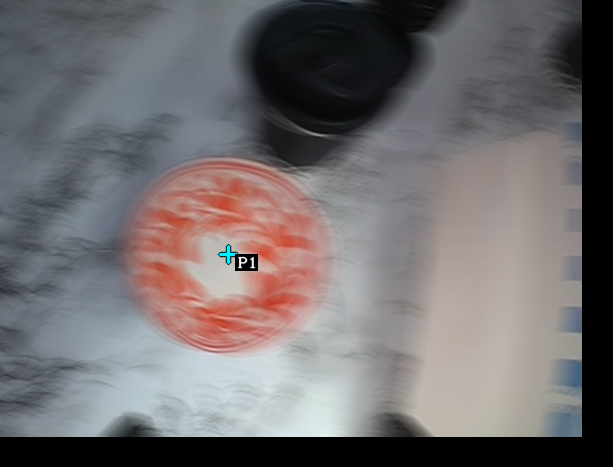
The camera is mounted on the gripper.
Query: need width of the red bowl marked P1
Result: ~115 mm
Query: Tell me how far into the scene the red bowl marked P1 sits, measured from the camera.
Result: ~269 mm
